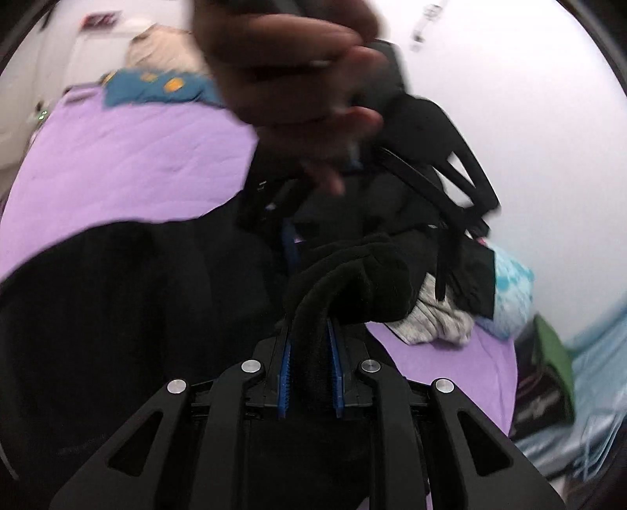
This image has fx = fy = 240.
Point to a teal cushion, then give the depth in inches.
column 153, row 88, 26.2 in
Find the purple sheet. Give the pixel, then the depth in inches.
column 129, row 153, 17.3 in
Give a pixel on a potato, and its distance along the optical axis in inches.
I'd need a view that shows the potato, and this one doesn't.
